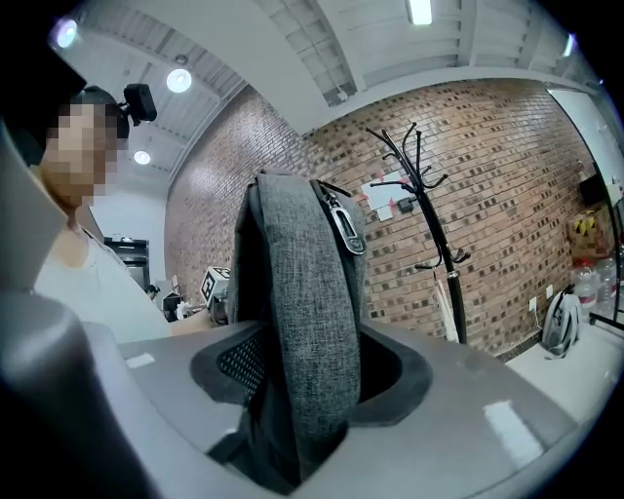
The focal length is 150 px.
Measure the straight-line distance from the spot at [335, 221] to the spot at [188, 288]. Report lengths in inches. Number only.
144.0
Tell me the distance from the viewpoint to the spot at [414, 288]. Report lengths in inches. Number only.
33.5
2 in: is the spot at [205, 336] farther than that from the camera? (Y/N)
Y.
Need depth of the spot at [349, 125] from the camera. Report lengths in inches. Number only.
42.9
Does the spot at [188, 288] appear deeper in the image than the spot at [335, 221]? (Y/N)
Y.
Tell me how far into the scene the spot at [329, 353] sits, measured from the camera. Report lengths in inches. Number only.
2.7
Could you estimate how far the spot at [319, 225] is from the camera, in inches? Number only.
3.6
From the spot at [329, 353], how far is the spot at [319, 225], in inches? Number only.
2.9
